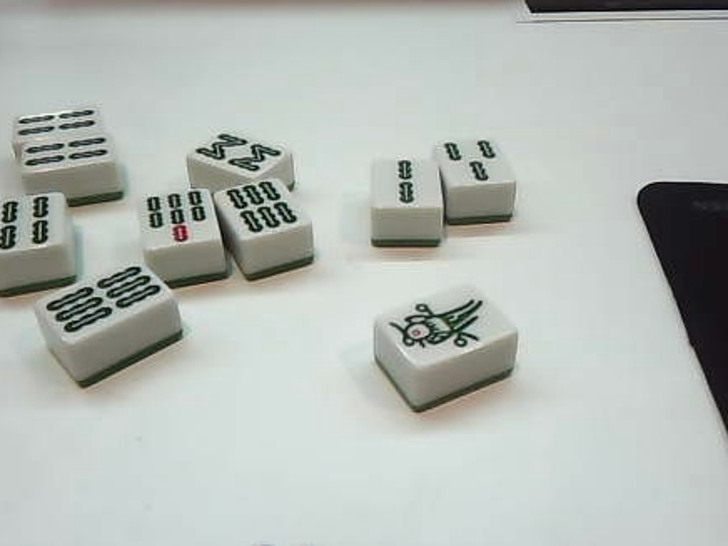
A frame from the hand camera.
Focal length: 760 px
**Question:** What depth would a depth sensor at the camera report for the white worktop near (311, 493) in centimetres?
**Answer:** Roughly 24.1cm.

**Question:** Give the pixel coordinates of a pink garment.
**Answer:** Not in this picture.

